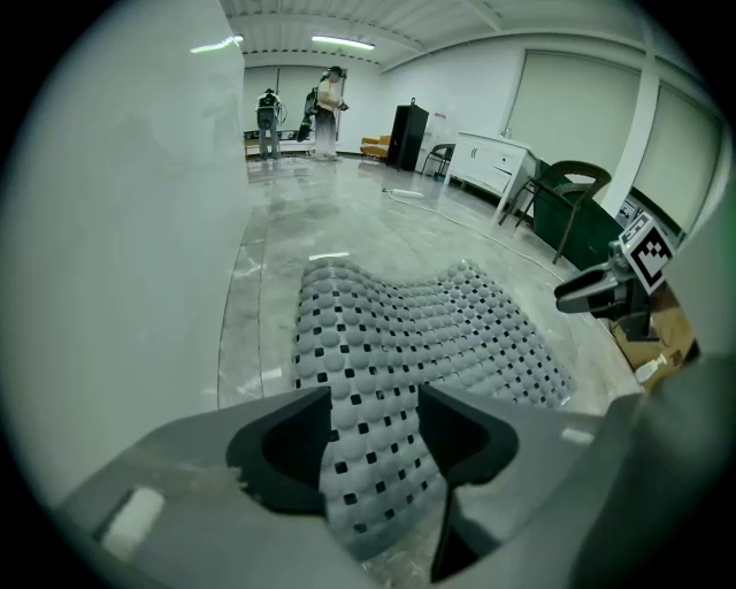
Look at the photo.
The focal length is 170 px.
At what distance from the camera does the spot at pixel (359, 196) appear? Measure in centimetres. 81.7
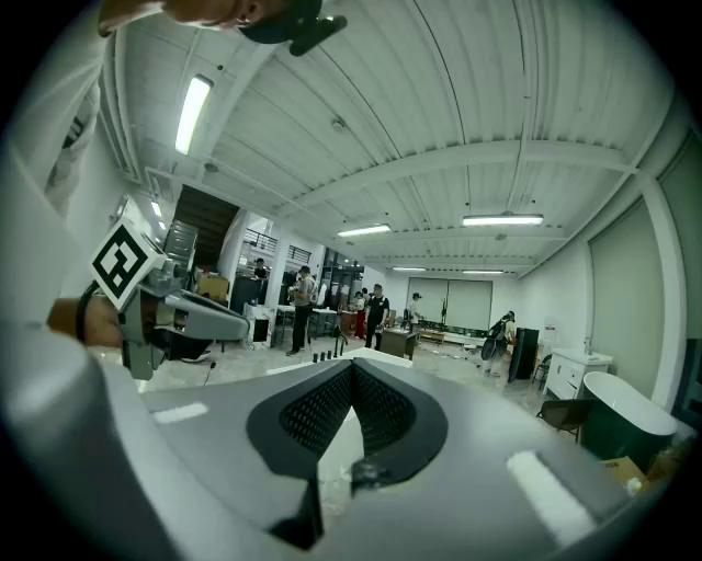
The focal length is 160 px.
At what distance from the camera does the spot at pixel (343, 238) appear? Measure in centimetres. 449.7
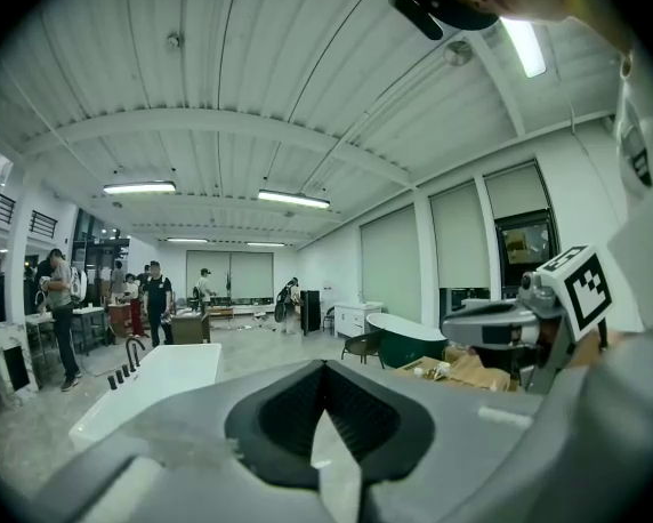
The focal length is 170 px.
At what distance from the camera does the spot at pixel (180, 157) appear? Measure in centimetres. 161.9
